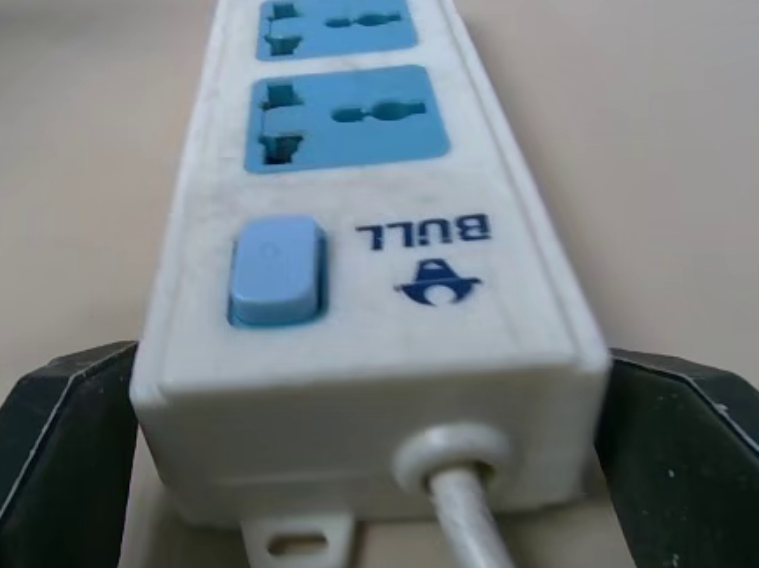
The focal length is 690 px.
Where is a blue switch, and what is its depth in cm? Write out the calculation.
Position in the image: (280, 249)
Endpoints: (231, 270), (324, 270)
Apparent size = 324 - 231 = 93 px
Real size: about 1.1 cm
Depth = focal length * real size / apparent size = 690 * 1.1 / 93 = 8.2 cm
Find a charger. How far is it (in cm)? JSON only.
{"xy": [373, 345], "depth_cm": 7.9}
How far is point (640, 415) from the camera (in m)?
0.08
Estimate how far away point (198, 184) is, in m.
0.11
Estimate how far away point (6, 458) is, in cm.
6.4
